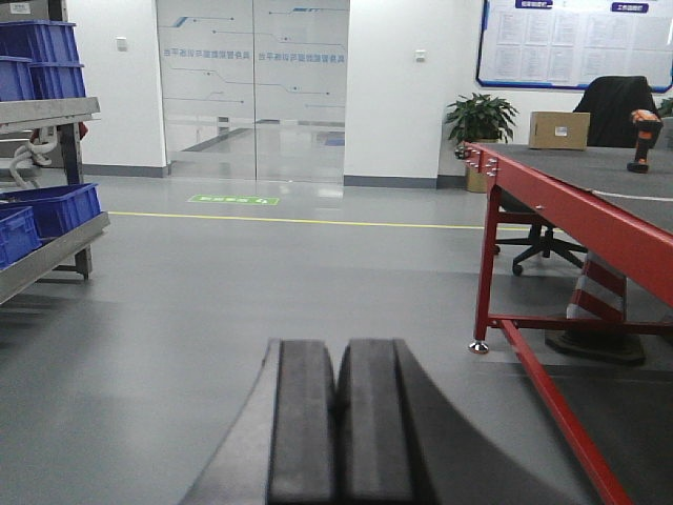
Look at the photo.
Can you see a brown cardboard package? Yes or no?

yes

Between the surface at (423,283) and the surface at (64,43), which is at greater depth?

Between the surface at (423,283) and the surface at (64,43), the object deeper in the scene is the surface at (423,283).

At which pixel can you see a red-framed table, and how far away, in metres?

(589,216), 1.19 metres

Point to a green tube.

No green tube in view, so I can't say.

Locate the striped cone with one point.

(602,300)

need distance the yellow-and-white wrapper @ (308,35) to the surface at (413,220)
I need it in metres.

I don't see the yellow-and-white wrapper anywhere in the frame.

